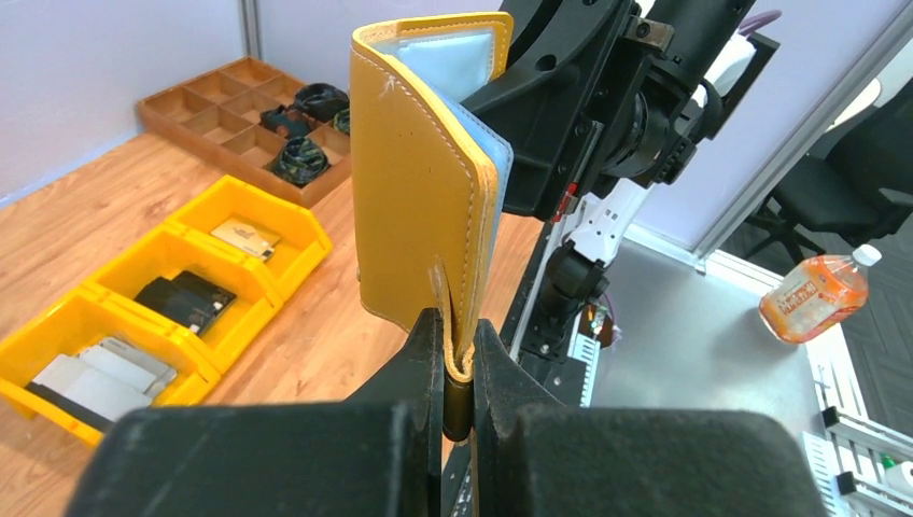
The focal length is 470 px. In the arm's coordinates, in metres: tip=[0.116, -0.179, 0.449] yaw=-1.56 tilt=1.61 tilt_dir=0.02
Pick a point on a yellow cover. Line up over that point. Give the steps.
Yellow cover: pixel (423, 169)
Going straight down, the gripper lands: below the picture
Error right in the picture ≈ -0.021 m
Error up in the picture ≈ 0.013 m
Picture right, in the arm's axes = (cos(yaw), sin(yaw)) = (cos(-1.56), sin(-1.56)) = (0.011, -1.000)
Picture up, in the arm's axes = (-sin(yaw), cos(yaw)) = (1.000, 0.011)
Move = error right * picture right + error up * picture up = -0.021 * (0.011, -1.000) + 0.013 * (1.000, 0.011) = (0.013, 0.021) m
Target = tip + move = (0.116, -0.179) + (0.013, 0.021) = (0.129, -0.158) m
Length of the move = sqrt(0.013^2 + 0.021^2) = 0.025 m
Lined up to begin with (within 0.02 m)? 0.025 >= 0.02, so no
